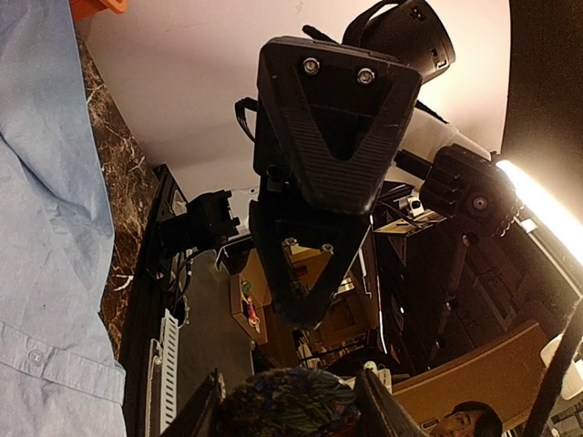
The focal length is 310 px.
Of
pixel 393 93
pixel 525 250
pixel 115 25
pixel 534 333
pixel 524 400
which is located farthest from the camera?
pixel 525 250

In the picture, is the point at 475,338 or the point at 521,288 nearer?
the point at 521,288

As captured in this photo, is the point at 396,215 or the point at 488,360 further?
the point at 488,360

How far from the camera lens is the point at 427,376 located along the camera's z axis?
7.234 ft

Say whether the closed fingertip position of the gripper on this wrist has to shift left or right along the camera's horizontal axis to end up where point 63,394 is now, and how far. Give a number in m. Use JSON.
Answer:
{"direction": "left", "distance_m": 0.173}

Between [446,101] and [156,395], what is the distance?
85.7cm

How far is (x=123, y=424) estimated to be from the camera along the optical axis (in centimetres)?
21.6

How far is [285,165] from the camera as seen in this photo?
16.0 centimetres

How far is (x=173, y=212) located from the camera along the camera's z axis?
62.3 centimetres

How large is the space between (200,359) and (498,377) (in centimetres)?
259.3

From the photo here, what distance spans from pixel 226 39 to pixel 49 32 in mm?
409

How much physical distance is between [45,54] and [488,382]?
9.665ft

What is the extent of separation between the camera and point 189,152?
68.0 cm

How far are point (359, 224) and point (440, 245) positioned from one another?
444.1 cm

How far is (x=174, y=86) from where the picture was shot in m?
0.58

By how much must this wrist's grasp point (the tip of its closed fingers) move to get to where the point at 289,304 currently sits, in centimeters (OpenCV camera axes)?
(0.0, -1.8, 3.7)

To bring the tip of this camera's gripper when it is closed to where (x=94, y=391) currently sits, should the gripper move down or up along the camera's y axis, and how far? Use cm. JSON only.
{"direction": "down", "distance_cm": 8.8}

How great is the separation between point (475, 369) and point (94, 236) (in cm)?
283.4

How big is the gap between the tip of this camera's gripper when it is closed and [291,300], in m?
0.04

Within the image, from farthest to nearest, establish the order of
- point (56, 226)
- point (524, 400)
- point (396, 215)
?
point (524, 400), point (396, 215), point (56, 226)

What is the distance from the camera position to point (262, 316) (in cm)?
95.9

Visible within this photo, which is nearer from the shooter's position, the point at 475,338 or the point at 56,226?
the point at 56,226

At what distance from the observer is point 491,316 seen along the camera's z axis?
3.09m

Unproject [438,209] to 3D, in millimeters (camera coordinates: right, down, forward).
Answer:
(88, -6, 163)

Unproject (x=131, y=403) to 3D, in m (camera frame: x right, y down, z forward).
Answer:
(-0.177, 0.214, 0.290)

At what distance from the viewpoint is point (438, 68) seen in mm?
184

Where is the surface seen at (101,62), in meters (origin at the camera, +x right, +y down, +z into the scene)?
(-0.370, -0.320, 0.505)
